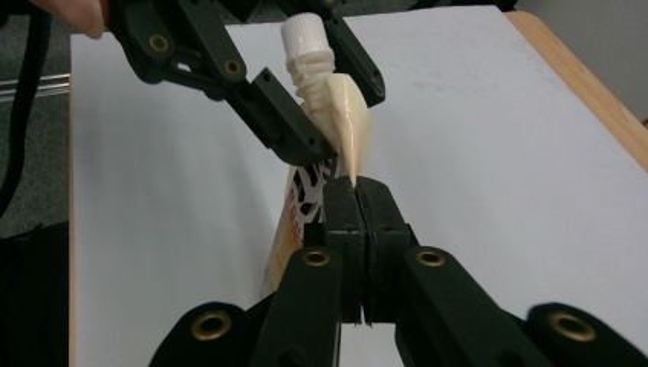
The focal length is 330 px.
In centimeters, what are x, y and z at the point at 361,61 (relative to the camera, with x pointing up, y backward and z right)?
(5.2, -14.1, 1.6)

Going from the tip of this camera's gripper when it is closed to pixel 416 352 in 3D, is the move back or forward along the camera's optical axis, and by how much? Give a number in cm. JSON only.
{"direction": "back", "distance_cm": 4.7}

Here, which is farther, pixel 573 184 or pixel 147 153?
pixel 573 184

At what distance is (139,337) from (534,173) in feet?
1.124

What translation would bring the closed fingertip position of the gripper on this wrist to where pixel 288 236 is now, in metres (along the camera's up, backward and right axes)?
(-0.021, -0.059, -0.027)

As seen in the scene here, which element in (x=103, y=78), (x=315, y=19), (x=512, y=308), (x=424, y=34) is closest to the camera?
(x=315, y=19)

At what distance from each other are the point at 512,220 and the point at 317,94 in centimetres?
24.8

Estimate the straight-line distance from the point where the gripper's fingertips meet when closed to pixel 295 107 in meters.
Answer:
0.036

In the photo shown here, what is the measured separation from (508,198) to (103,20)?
304 millimetres

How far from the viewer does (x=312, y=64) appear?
10.2 cm

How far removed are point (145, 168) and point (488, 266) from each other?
10.86 inches

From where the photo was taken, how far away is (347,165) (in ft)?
0.307

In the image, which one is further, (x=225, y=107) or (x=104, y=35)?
(x=104, y=35)

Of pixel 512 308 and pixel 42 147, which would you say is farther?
pixel 42 147

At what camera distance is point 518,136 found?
32.9 centimetres

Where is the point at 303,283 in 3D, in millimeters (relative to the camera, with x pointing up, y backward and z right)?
(-18, -61, -4)

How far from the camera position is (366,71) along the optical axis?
0.465ft

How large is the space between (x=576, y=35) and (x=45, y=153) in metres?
1.802

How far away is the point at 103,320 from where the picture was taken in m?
0.202

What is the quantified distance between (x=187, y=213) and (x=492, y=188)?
25.5cm

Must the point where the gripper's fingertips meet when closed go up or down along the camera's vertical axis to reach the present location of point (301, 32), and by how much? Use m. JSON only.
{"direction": "up", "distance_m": 0.052}

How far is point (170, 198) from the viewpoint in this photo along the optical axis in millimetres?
249

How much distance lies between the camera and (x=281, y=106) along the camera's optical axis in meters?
0.111

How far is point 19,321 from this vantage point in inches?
10.54

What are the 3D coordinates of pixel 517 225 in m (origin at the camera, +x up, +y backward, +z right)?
(-0.036, -0.277, 0.163)

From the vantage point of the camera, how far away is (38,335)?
0.264 m

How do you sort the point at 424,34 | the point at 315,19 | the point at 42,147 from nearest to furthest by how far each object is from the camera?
the point at 315,19, the point at 424,34, the point at 42,147
